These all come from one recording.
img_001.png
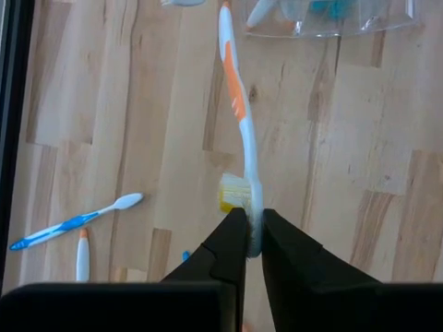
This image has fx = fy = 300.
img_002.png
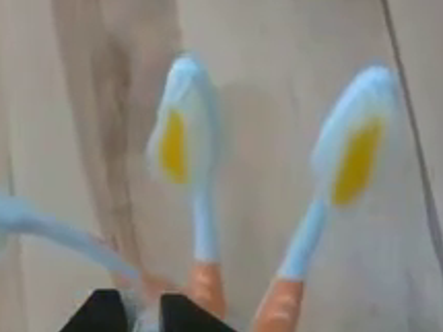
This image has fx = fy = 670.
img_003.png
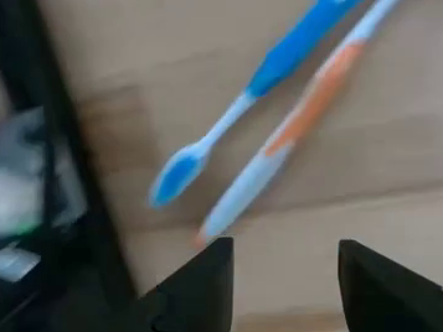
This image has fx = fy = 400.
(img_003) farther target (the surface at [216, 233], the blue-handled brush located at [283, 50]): the surface at [216, 233]
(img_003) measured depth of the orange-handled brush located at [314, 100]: 7 in
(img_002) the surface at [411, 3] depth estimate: 12 in
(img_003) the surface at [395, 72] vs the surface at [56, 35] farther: the surface at [56, 35]
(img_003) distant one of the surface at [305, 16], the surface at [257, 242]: the surface at [257, 242]
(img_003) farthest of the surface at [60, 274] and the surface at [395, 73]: the surface at [60, 274]
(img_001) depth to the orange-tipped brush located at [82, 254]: 14 in
